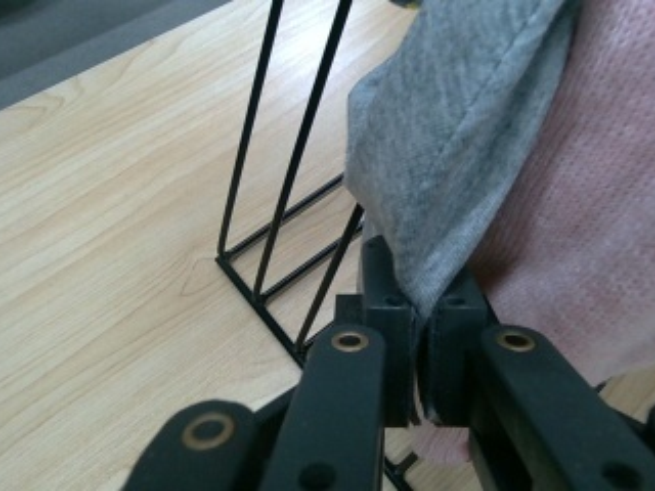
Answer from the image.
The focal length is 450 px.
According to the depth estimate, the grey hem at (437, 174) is 7.5 cm from the camera.
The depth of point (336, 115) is 26.9 cm.
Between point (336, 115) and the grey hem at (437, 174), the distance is 20.6 cm.
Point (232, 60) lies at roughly 30.3 cm from the camera.
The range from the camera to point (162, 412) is 18.9 cm.
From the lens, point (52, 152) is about 27.0 cm away.
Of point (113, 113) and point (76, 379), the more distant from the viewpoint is point (113, 113).
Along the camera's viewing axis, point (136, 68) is 30.4 cm out.
